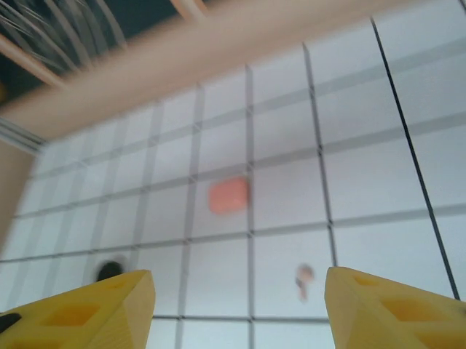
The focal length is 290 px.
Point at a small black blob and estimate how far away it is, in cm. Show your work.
Position in the image: (109, 271)
Edge pixels: (97, 273), (121, 265)
Apparent size = √((121 - 97)² + (273 - 265)²) = 25 px
Real size ≈ 3.7 cm
Distance from the camera = focal length × real size / apparent size = 290 × 3.7 / 25 = 42.9 cm
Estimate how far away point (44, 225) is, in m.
0.598
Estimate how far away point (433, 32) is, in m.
0.367
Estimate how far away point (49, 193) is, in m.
0.642
